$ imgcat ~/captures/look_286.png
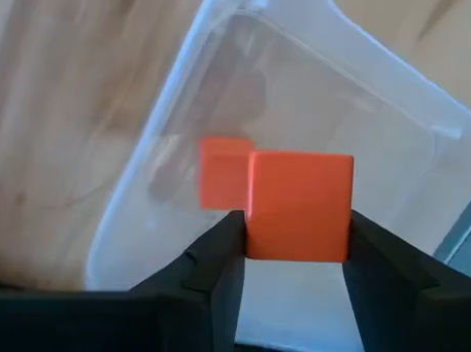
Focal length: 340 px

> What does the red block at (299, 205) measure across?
29 millimetres
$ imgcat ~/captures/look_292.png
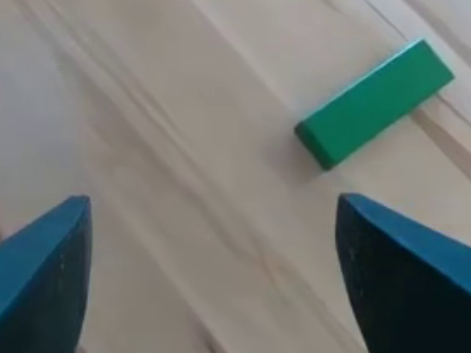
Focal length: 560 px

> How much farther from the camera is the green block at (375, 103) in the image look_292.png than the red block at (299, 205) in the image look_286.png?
156 millimetres
